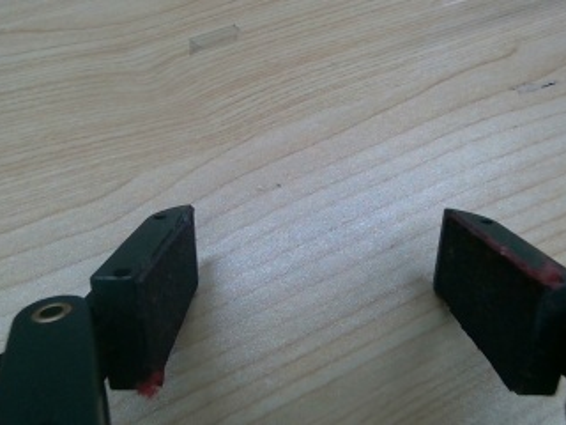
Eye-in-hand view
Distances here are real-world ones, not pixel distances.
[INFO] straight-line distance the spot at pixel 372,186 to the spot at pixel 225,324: 6 cm.
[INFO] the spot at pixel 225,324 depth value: 10 cm.
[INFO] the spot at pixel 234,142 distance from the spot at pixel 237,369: 7 cm.
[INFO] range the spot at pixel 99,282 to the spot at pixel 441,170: 11 cm.
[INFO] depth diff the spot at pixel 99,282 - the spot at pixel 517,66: -9 cm.
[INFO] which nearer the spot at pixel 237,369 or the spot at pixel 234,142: The spot at pixel 237,369.
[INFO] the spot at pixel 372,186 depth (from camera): 12 cm.
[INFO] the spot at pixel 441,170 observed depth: 13 cm.
